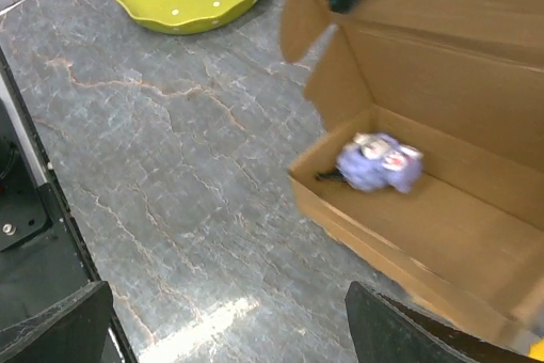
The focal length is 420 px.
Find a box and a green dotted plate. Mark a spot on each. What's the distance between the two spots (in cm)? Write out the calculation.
Box: pixel (464, 72), depth ≈ 22.5 cm
Green dotted plate: pixel (179, 5), depth ≈ 47.3 cm
Offset in the image plane ≈ 25.4 cm
Depth offset = 47.3 − 22.5 = 24.8 cm
Distance = √(offset in the image plane² + depth offset²) = √(25.4² + 24.8²) = 35.5 cm
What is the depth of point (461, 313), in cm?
26.7
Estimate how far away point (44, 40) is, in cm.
50.0
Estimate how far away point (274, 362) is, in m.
0.316
